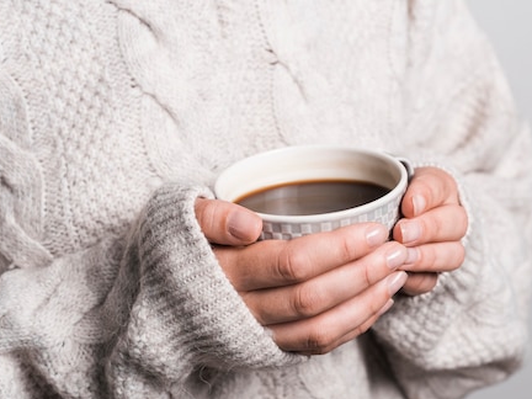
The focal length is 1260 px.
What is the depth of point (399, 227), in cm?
64.0
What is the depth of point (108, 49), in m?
0.712
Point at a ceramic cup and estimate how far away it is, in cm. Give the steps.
Position in the image: (315, 173)
Edge pixels: (214, 190), (407, 185)
Span in pixels = √((407 − 214)² + (190 − 185)²) = 193 px
Actual span ≈ 10.0 cm
Distance = focal length × actual span / span in pixels = 1260 × 10.0 / 193 = 65.3 cm
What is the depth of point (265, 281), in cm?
62.0
